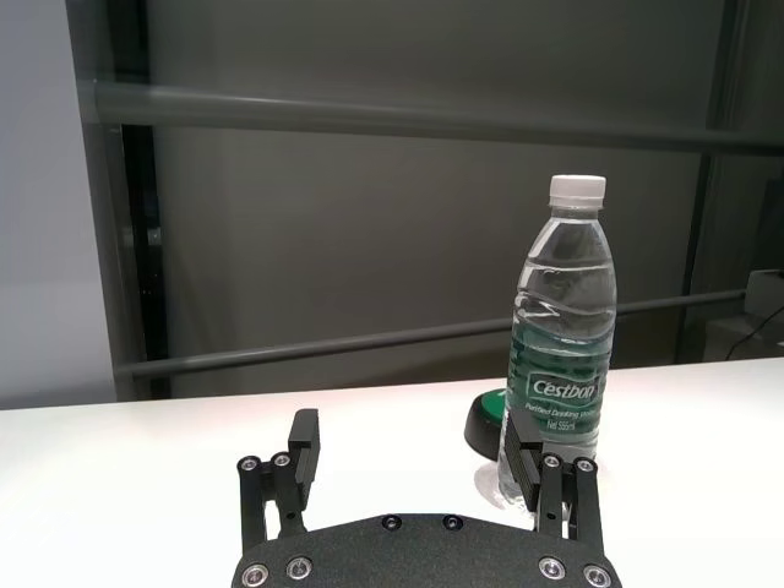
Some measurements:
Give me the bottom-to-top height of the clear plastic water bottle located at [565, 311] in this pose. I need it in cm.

It's 21.9 cm tall.

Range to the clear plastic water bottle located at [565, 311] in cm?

28.8 cm or so.

